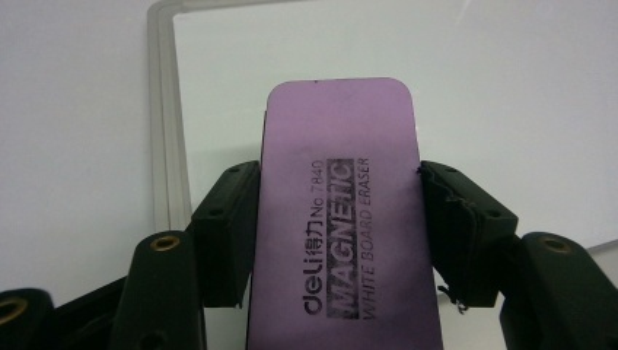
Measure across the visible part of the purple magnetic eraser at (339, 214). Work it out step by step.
Actual size ≈ 4.4 cm
Endpoints: (260, 214), (423, 214)
Apparent size = 423 − 260 = 163 px
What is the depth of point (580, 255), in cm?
6.1
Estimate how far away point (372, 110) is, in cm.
10.0
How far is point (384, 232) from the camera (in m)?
0.083
